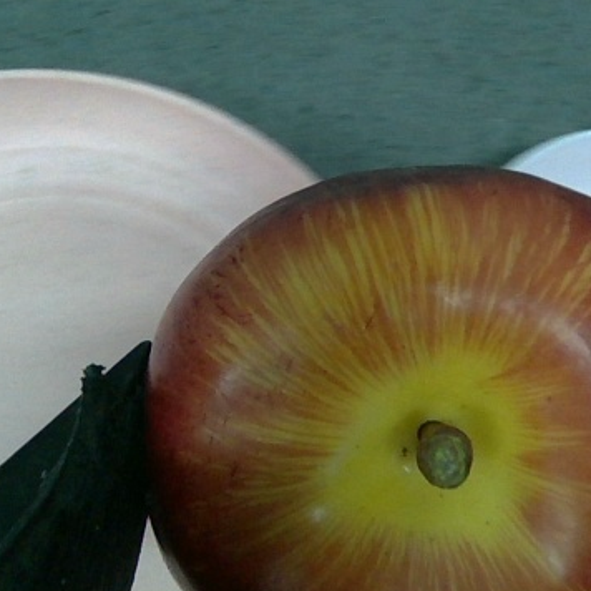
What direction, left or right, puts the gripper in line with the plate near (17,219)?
left
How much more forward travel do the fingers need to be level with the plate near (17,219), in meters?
0.097 m
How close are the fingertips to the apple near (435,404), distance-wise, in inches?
1.2 in
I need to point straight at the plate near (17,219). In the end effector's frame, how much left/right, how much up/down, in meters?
left by 0.111 m and down by 0.025 m
